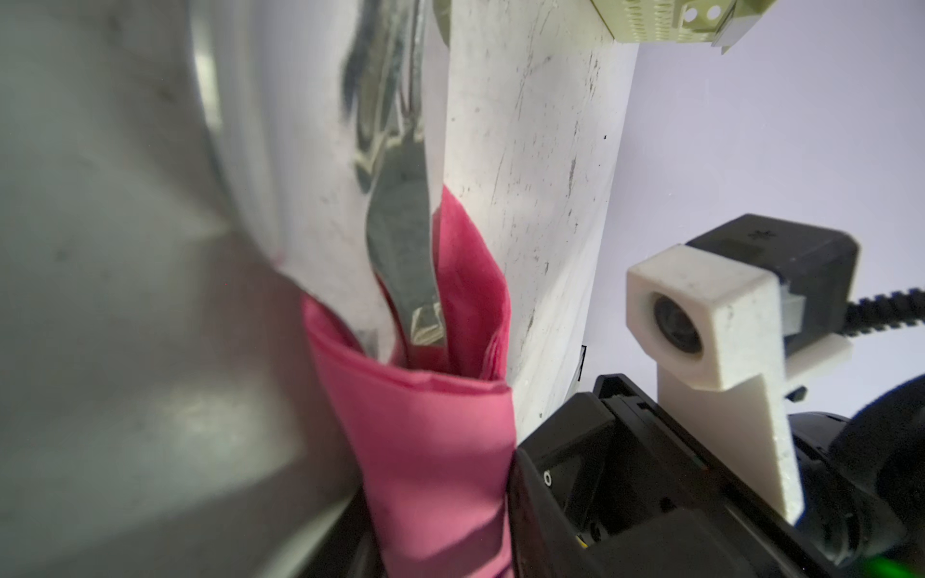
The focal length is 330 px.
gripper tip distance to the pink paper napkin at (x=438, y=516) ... 21 millimeters
